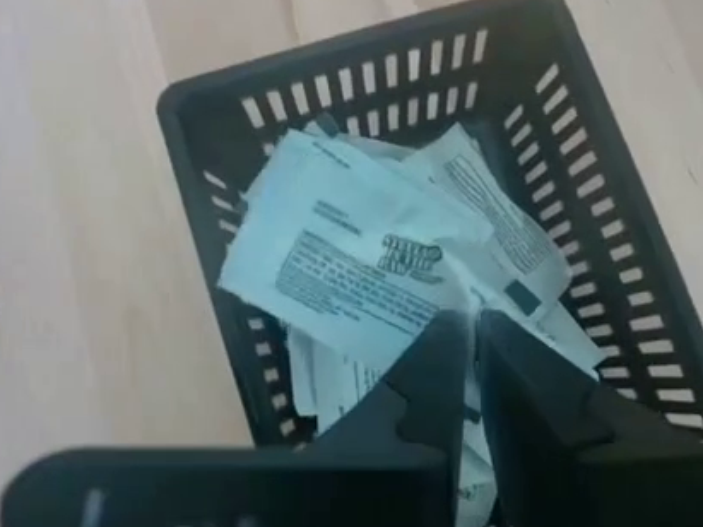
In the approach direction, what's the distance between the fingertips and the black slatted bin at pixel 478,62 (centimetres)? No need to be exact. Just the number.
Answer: 9
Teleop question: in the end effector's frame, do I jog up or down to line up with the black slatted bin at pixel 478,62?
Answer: up
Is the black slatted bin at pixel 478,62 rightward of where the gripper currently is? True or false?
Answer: True.
